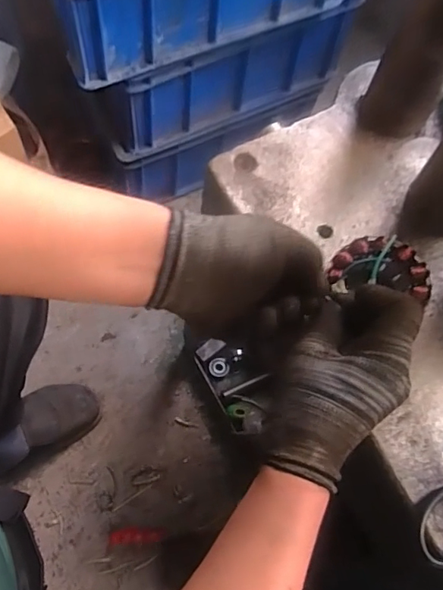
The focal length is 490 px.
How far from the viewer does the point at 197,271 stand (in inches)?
14.22

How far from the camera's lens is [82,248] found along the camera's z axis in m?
0.337

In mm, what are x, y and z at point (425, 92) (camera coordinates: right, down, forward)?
(168, -153, 520)

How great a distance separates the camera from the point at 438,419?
427 mm

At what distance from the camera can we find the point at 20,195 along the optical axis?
0.322 meters

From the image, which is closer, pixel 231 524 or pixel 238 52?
pixel 231 524

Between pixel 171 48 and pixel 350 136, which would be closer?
pixel 350 136

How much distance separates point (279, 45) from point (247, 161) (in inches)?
16.70

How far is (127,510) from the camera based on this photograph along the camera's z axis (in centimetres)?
74.8

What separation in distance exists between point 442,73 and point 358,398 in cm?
30.4

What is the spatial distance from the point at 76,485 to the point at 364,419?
595mm

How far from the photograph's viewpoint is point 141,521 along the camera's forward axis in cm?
74.6

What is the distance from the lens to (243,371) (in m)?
0.888

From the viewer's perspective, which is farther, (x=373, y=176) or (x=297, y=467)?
(x=373, y=176)

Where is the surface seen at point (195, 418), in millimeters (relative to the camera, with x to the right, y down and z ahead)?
(-49, 229, 843)

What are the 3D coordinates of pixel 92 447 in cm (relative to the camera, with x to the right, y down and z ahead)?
(-22.7, 27.2, 79.8)

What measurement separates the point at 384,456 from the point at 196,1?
0.629 metres

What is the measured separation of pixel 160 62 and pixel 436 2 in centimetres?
41.3

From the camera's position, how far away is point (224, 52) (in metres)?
0.840

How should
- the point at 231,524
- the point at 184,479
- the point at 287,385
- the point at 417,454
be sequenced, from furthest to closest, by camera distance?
the point at 184,479, the point at 417,454, the point at 287,385, the point at 231,524

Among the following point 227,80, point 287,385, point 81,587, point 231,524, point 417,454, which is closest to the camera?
point 231,524

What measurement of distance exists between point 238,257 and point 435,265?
0.733 ft

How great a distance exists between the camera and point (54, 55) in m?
1.072
